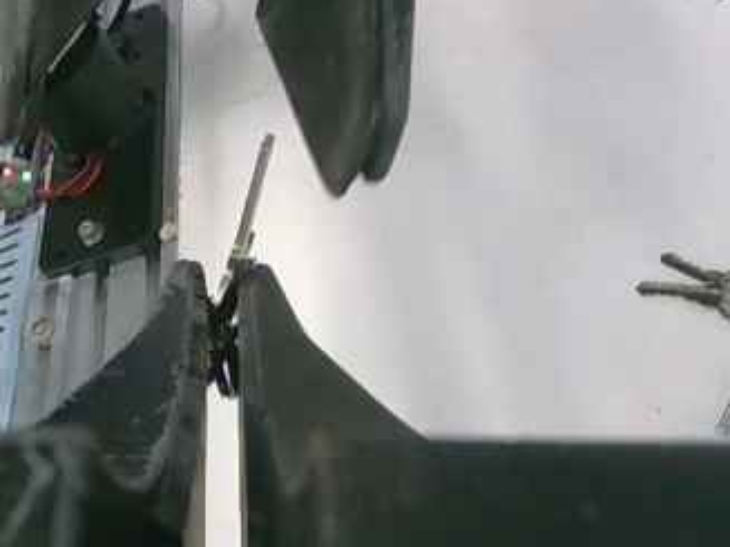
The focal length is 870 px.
Prompt: Distance from camera to the surface at 478,217: does it exceed 20 cm?
(1) No
(2) Yes
Response: (2) Yes

Prompt: Distance from camera to the surface at 597,85: does it exceed 25 cm?
(1) No
(2) Yes
Response: (2) Yes

Prompt: Distance from camera to the surface at 409,5: does it exceed 7 cm?
(1) No
(2) Yes
Response: (2) Yes

Prompt: Distance from camera to the surface at 635,108: does it exceed 30 cm?
(1) Yes
(2) No
Response: (1) Yes

Prompt: Distance from camera to the surface at 398,367: does it exceed 20 cm?
(1) No
(2) Yes
Response: (2) Yes

Prompt: Distance from camera to the surface at 534,208: does it exceed 70 cm?
(1) No
(2) Yes
Response: (1) No

Prompt: Using depth, how far is the surface at 635,108 from the surface at 478,217?
(1) 17.0 cm
(2) 8.2 cm
(3) 35.3 cm
(4) 3.9 cm
Response: (2) 8.2 cm

Prompt: The surface at 63,322 is less than 62 cm from camera, true?
(1) Yes
(2) No
Response: (1) Yes

